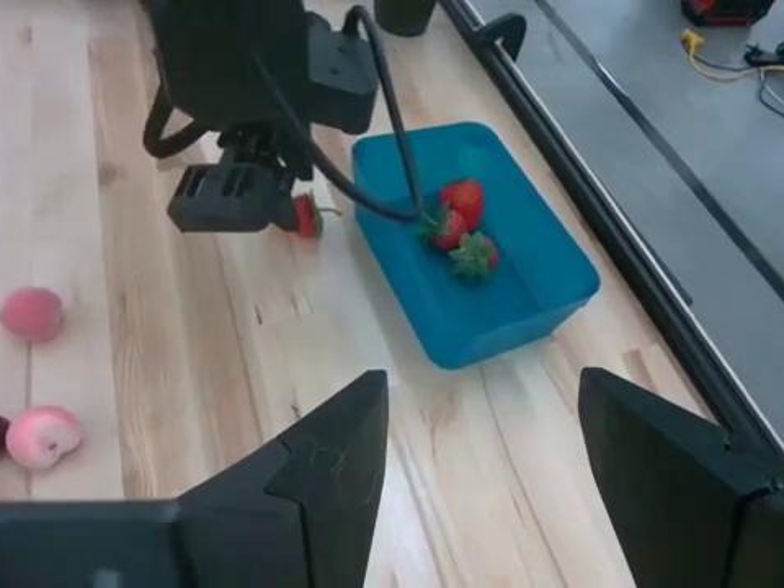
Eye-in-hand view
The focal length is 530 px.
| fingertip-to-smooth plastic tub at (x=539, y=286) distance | 328 mm. |
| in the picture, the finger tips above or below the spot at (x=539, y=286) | Below. |
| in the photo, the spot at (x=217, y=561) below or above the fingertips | Below. |
